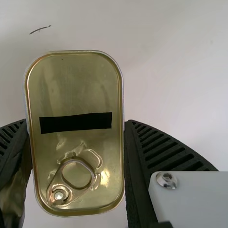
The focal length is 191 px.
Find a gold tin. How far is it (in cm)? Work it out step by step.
Location: (76, 91)
Opposite edges: (72, 50), (78, 215)
Size in the image = sqrt((78 - 72)**2 + (215 - 50)**2) = 165 px
Actual size ~ 10.1 cm
Depth = focal length * actual size / size in the image = 191 * 10.1 / 165 = 11.7 cm
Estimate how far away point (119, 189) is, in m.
0.12
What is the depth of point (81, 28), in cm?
19.6
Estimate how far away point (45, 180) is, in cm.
11.6
